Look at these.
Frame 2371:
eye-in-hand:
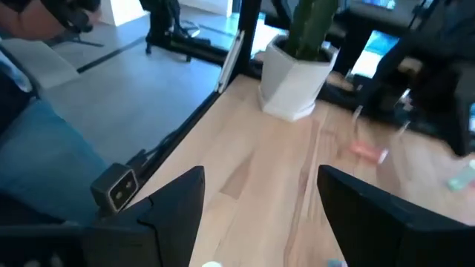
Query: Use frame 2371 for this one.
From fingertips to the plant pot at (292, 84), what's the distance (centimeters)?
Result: approx. 37.2 centimeters
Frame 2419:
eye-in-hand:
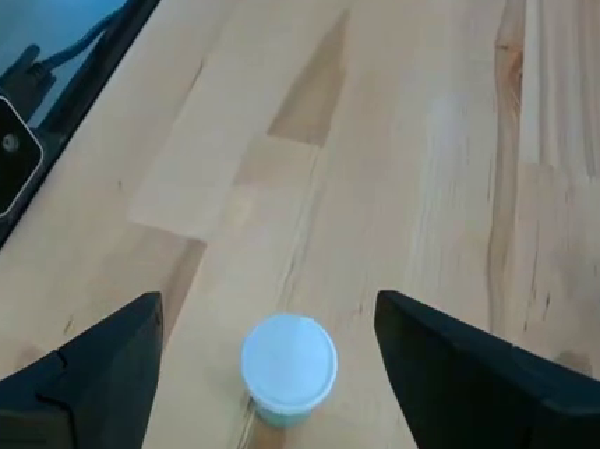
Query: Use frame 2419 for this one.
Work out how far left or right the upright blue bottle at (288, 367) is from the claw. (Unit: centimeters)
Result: 0.4 centimeters right
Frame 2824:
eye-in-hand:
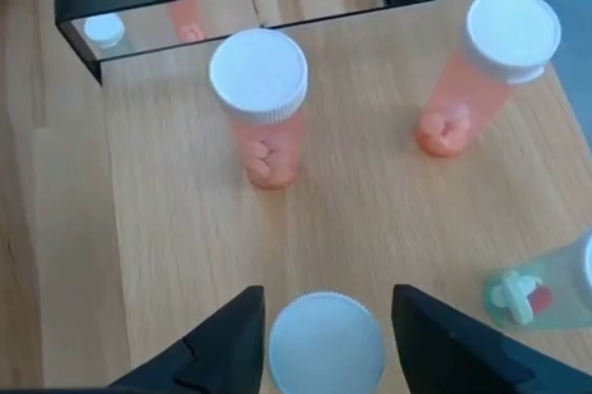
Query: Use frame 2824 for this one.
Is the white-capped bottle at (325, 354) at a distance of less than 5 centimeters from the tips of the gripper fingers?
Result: yes
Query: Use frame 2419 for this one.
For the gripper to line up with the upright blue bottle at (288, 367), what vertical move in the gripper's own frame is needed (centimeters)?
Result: 2.1 centimeters down
